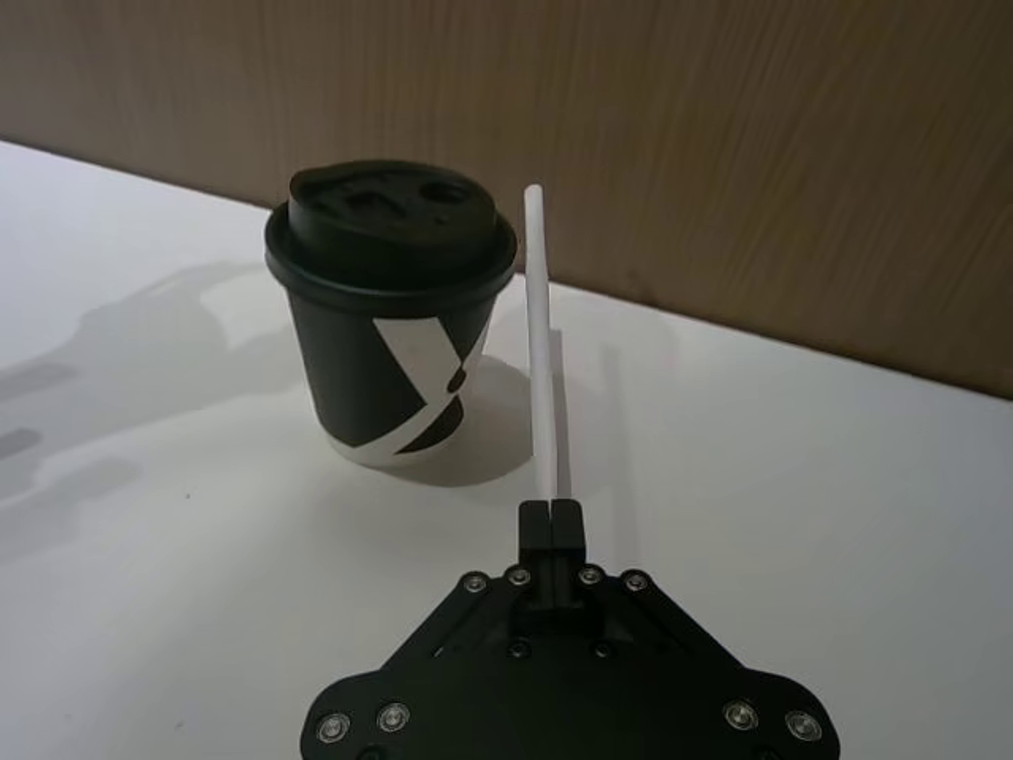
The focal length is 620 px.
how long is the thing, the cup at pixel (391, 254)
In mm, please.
114 mm
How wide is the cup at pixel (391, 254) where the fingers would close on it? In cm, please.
7.7 cm
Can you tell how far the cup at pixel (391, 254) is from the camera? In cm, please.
19.2 cm
